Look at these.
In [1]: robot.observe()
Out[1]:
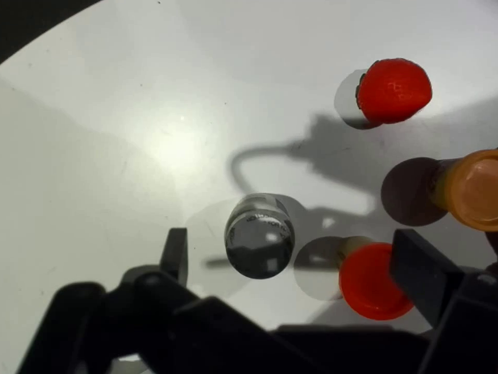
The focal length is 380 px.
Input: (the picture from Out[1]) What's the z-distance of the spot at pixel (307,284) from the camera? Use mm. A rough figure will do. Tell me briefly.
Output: 313 millimetres from the camera.
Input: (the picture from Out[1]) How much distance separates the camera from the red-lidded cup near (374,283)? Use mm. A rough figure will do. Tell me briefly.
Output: Maybe 256 millimetres.
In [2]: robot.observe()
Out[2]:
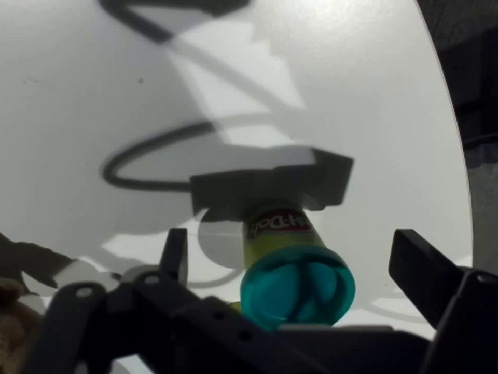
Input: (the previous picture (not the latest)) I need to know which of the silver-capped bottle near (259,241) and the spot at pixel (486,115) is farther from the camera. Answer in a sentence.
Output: The spot at pixel (486,115) is further away.
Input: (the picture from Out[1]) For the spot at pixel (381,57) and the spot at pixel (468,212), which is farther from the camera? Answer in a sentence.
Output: The spot at pixel (381,57) is the more distant one.
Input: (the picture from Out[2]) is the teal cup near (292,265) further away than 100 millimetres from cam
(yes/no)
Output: yes
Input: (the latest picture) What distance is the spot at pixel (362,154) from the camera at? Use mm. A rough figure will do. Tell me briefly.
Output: Somewhere near 203 millimetres.
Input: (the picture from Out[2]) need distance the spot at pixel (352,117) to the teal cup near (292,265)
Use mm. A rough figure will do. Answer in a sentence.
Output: I get 79 millimetres.
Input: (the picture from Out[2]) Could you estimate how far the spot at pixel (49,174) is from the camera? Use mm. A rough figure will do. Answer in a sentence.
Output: The camera is 186 millimetres from the spot at pixel (49,174).
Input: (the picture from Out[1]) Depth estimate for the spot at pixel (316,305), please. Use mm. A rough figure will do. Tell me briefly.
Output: About 315 millimetres from the camera.
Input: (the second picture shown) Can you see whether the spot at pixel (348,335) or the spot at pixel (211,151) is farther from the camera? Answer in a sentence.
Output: That's the spot at pixel (211,151).
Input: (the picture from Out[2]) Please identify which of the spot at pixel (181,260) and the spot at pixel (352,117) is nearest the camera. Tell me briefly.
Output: the spot at pixel (181,260)
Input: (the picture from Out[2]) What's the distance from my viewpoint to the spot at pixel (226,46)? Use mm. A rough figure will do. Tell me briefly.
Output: 167 millimetres or so.
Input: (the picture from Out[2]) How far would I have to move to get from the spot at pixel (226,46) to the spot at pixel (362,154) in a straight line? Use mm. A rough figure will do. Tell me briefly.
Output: Close to 90 millimetres.
